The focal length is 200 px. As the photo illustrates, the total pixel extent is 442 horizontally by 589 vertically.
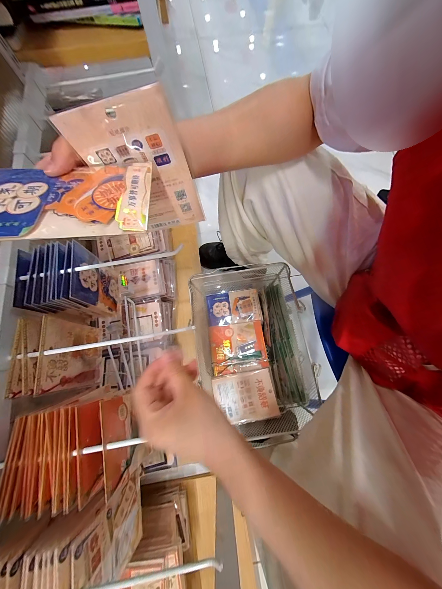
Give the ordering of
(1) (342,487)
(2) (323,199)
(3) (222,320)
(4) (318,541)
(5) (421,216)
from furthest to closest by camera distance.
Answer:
(3) (222,320) > (2) (323,199) > (1) (342,487) > (5) (421,216) > (4) (318,541)

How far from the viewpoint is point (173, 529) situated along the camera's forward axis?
0.383 m

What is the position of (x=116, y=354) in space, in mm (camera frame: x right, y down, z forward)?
(-258, 149, 499)

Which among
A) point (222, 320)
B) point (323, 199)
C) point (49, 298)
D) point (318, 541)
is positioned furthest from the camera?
point (222, 320)

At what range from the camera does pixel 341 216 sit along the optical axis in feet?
1.046

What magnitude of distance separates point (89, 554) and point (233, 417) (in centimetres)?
27.9

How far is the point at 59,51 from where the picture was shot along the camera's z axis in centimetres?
39.9

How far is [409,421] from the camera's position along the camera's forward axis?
0.883ft

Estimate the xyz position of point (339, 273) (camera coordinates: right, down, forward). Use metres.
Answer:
(0.211, -0.037, 0.360)

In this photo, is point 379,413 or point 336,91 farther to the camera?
point 379,413

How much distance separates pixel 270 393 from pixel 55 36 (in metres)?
0.863

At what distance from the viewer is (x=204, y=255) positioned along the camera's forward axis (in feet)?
2.450

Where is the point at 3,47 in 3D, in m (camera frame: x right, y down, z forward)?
(-0.399, -0.454, 0.370)

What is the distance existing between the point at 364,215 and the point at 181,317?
497 mm

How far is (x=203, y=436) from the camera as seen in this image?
179mm

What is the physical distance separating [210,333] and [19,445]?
0.368 meters

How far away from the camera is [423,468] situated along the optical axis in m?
0.231

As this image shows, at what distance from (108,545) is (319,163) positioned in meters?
0.573

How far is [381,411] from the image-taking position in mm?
283

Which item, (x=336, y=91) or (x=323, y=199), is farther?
(x=323, y=199)

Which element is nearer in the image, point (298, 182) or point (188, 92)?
point (298, 182)

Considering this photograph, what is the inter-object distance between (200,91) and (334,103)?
1.492m

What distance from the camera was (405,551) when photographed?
18.1 centimetres
